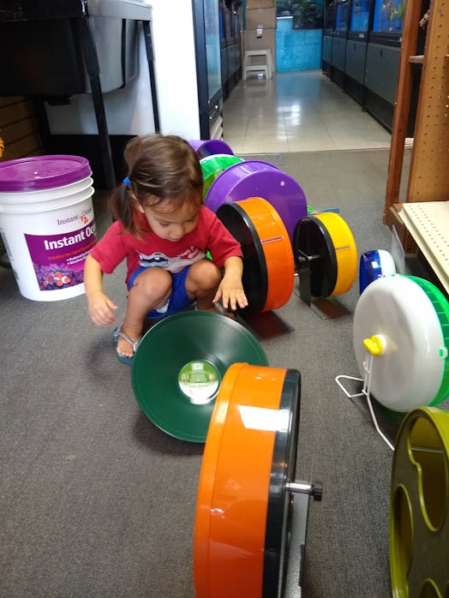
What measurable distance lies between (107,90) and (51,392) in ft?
4.34

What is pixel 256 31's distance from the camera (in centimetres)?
796

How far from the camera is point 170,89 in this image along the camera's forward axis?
2393 mm

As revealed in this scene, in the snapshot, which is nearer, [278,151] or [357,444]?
[357,444]

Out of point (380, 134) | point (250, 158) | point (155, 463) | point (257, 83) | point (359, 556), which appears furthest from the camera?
point (257, 83)

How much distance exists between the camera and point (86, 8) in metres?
1.48

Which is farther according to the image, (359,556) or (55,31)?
(55,31)

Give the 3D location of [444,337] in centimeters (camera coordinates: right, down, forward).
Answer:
(36, 6, 76)

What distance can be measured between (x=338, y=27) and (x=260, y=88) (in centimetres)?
123

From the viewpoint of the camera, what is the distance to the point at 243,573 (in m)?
0.50

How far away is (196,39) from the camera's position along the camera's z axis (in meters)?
2.29

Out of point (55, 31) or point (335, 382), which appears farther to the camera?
point (55, 31)

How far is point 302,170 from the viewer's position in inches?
102

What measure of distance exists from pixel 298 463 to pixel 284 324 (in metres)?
0.48

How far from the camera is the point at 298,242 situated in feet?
4.59

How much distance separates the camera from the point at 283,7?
845 centimetres

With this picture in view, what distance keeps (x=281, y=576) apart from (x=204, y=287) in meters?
0.70

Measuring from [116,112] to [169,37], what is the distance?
0.45m

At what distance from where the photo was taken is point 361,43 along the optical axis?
4289 millimetres

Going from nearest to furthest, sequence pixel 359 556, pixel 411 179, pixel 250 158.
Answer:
pixel 359 556, pixel 411 179, pixel 250 158

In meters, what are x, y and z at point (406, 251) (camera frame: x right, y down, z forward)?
(0.64, -0.17, 1.62)

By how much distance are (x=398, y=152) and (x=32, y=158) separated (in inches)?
51.9

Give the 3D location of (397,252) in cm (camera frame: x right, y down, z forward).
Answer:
(50, -13, 134)
